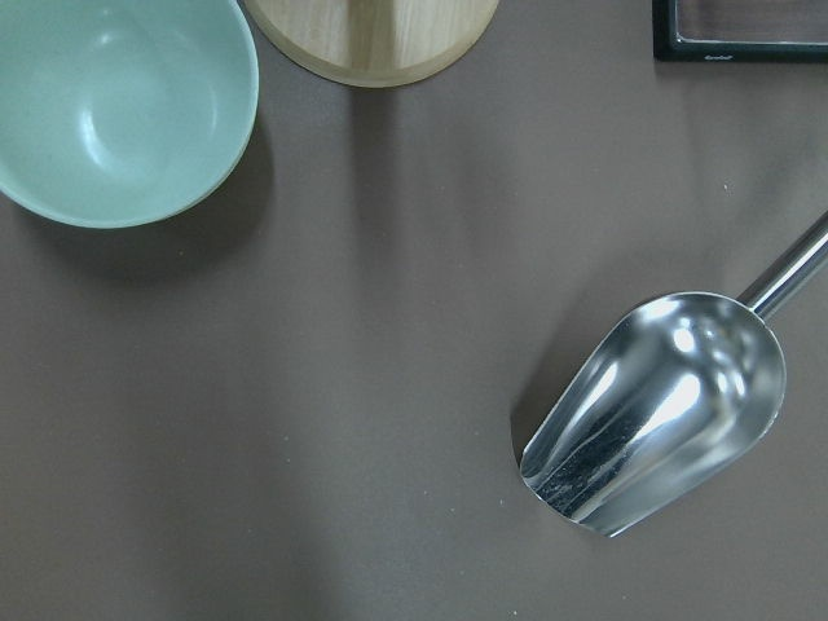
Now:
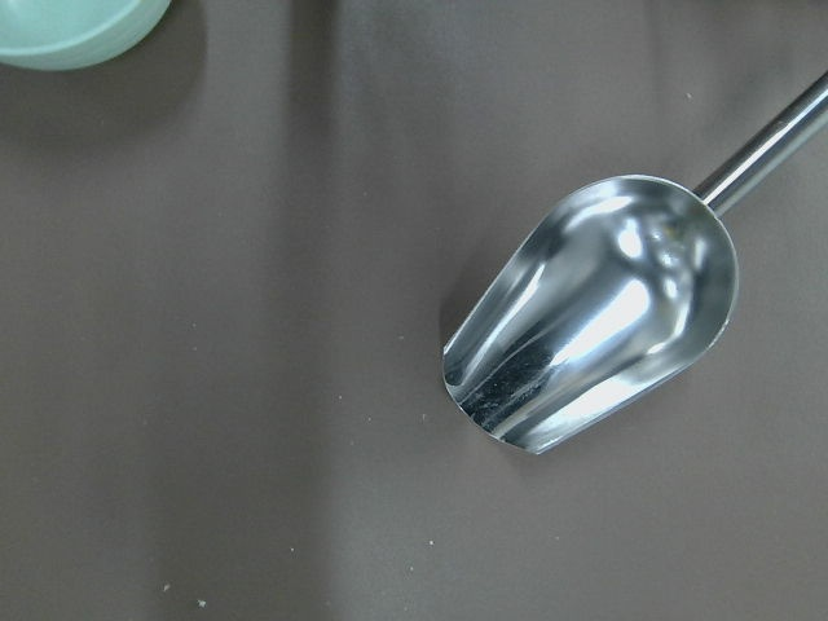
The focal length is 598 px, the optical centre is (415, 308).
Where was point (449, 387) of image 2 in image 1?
[527, 475]
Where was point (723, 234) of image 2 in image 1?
[770, 337]
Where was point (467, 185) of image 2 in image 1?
[529, 287]
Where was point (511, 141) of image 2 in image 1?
[566, 242]
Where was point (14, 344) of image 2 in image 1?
[118, 473]
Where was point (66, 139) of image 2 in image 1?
[147, 272]
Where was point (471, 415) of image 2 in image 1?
[546, 500]
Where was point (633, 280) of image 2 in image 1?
[689, 374]
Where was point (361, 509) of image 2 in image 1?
[452, 592]
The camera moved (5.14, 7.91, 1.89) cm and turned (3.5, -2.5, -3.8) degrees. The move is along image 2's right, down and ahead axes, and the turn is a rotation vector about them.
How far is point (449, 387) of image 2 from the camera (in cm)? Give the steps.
Same point in image 1: (527, 475)
Lens distortion: small
With the camera's turn undone = (527, 475) rotated by (-3.5, 2.5, 3.8) degrees = (544, 525)
Shift in y = 525 - 387 = 138 px
Pixels from centre = 525 - 308 = 217 px
Depth = (focal length * move down - pixels from centre * move ahead) / shift = (598 * 7.91 - 217 * 1.89) / 138 = (4730.18 - 410.13) / 138 = 4320.05 / 138 = 31.3 cm
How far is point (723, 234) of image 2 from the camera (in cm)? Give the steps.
Same point in image 1: (770, 337)
Lens distortion: small
With the camera's turn undone = (770, 337) rotated by (-3.5, 2.5, 3.8) degrees = (805, 400)
Shift in y = 400 - 234 = 166 px
Pixels from centre = 400 - 308 = 92 px
Depth = (focal length * move down - pixels from centre * move ahead) / shift = (598 * 7.91 - 92 * 1.89) / 166 = (4730.18 - 173.88) / 166 = 4556.3 / 166 = 27.4 cm
